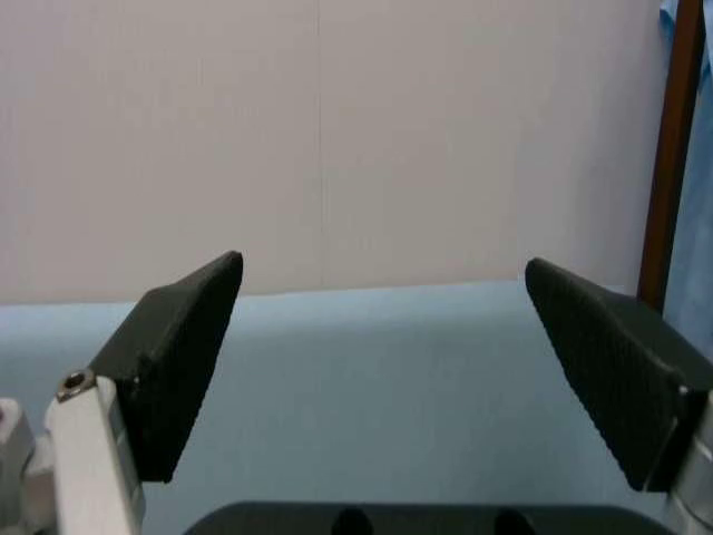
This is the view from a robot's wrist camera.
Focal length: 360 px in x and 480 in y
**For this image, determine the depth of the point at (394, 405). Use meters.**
roughly 0.677 meters

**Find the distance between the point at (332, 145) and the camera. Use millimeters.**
roughly 692 millimeters

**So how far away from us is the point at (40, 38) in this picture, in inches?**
roughly 23.0 inches

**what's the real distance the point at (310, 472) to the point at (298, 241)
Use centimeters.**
roughly 32.8 centimeters

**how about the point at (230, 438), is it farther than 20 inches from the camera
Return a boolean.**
true

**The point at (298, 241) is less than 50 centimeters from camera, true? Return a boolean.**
false

